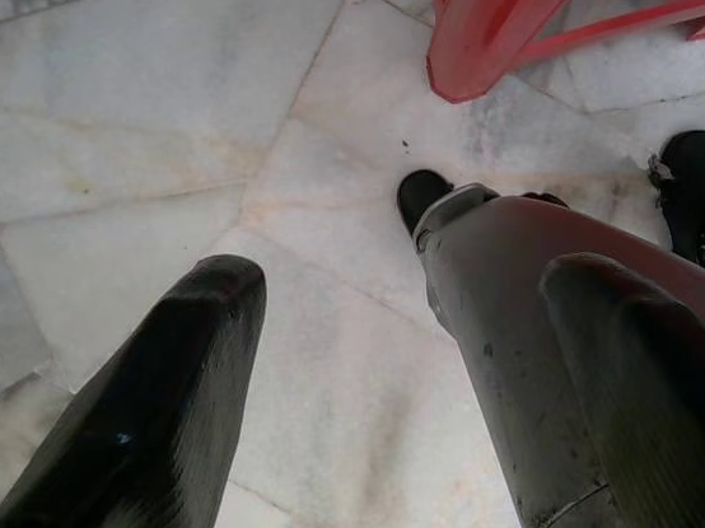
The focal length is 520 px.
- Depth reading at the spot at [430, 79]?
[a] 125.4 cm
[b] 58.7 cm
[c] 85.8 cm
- [b]
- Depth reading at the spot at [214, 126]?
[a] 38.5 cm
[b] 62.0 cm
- [b]
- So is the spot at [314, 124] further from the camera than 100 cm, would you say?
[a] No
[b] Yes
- [a]
